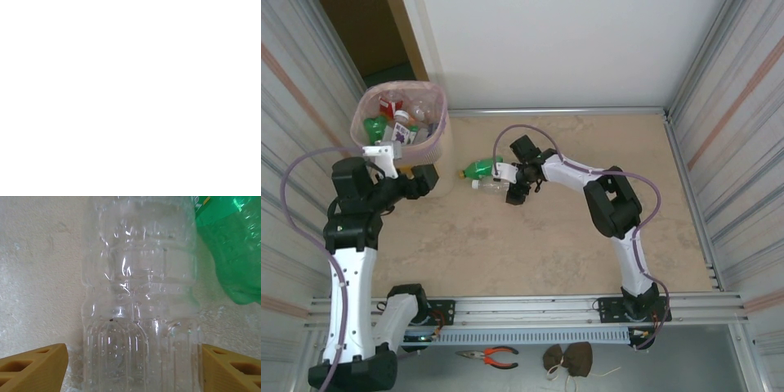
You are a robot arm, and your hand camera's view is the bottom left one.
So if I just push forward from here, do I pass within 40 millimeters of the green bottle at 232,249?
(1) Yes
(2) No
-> 2
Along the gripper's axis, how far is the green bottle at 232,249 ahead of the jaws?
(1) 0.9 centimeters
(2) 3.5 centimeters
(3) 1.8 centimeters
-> 2
